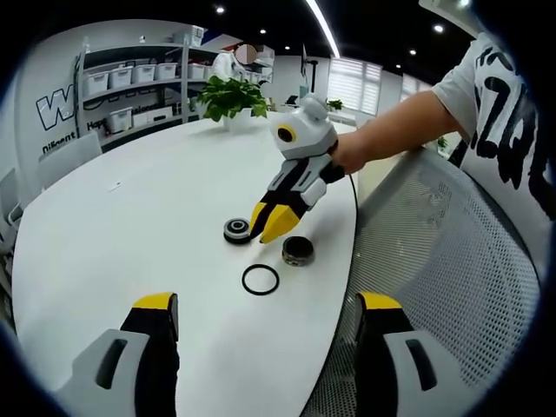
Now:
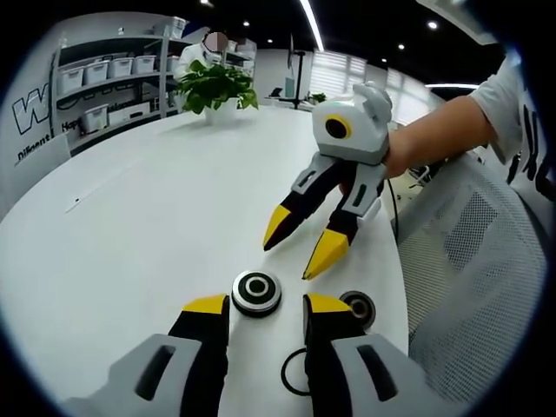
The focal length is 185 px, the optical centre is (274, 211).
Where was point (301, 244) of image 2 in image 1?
hidden
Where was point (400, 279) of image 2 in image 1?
[351, 242]
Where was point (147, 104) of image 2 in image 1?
[169, 108]
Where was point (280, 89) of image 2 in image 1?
[295, 97]
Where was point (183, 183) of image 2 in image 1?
[203, 174]
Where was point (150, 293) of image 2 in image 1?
[174, 232]
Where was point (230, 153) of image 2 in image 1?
[240, 154]
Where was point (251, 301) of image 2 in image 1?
[233, 232]
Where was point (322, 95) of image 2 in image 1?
[339, 102]
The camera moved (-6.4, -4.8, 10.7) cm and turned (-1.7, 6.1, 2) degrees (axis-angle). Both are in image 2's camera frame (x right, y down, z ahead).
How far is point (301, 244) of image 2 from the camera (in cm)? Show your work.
Same point in image 1: hidden, so can't triangulate
Estimated depth ≈ 21.7 cm
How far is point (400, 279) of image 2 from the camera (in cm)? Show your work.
Same point in image 1: (351, 242)
Lens distortion: too large to triangulate
Estimated depth ≈ 18.2 cm
